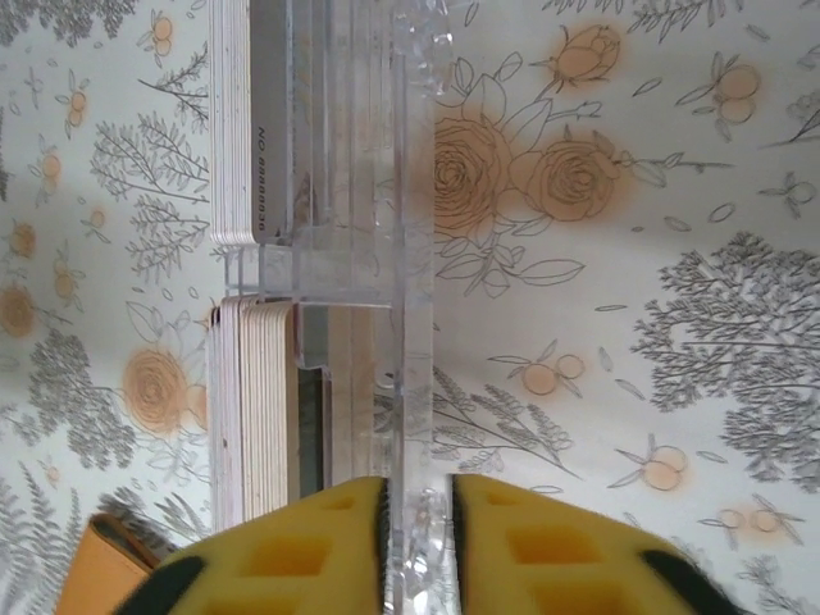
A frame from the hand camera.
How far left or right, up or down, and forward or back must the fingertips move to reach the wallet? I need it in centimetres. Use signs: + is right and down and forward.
(-14, 14, 9)
